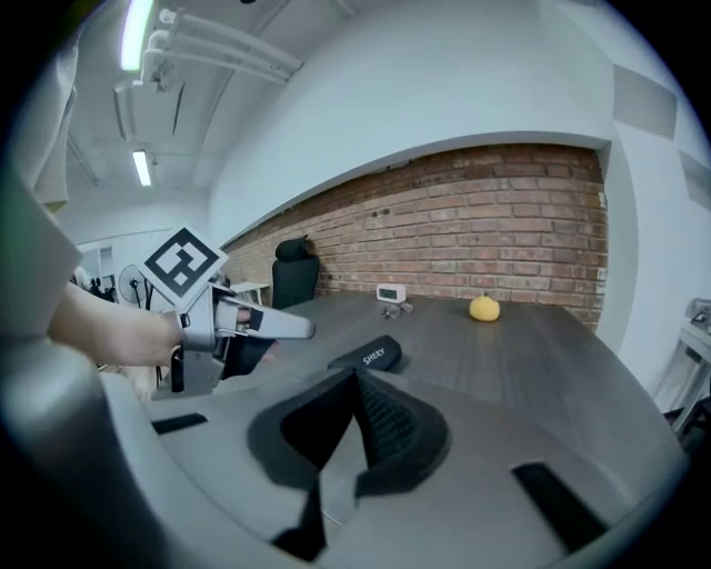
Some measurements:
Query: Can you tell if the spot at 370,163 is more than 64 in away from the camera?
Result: no
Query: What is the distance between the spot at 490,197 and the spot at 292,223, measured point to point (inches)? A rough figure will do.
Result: 53 in
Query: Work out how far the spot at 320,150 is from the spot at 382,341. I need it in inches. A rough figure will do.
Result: 43 in
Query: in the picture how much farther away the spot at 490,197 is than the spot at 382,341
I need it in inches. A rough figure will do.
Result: 9 in
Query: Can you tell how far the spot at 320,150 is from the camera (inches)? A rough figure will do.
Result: 33 in
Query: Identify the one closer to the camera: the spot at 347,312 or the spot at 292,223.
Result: the spot at 347,312
